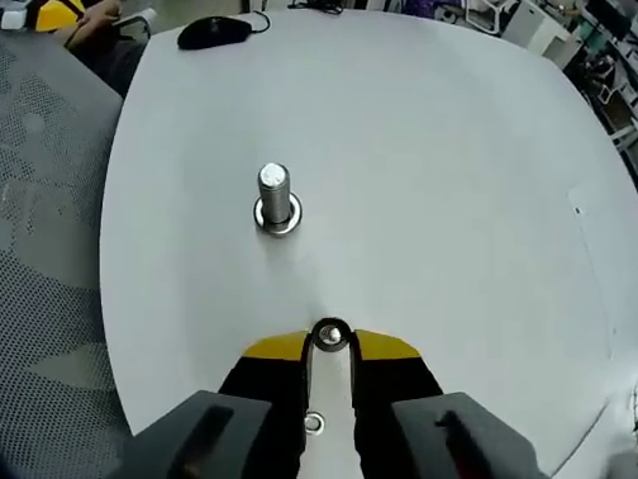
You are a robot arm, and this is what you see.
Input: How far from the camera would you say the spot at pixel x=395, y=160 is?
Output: The distance between the lens and the spot at pixel x=395, y=160 is 24.4 cm.
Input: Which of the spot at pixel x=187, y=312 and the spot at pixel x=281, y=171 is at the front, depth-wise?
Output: The nearer to the camera, of the spot at pixel x=187, y=312 and the spot at pixel x=281, y=171, is the spot at pixel x=281, y=171.
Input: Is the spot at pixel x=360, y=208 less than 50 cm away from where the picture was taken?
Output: yes
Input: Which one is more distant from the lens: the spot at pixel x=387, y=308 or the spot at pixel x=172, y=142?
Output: Ranking the spot at pixel x=387, y=308 and the spot at pixel x=172, y=142 by depth, the farther comes out as the spot at pixel x=172, y=142.
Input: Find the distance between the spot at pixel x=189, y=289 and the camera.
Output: From the lens, the spot at pixel x=189, y=289 is about 18.5 cm away.
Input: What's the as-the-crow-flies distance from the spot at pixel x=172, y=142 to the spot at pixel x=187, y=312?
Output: A straight line from the spot at pixel x=172, y=142 to the spot at pixel x=187, y=312 would be 16.6 cm long.
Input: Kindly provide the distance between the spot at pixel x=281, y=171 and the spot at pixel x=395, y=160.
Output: The 3D distance between the spot at pixel x=281, y=171 and the spot at pixel x=395, y=160 comes to 14.0 cm.
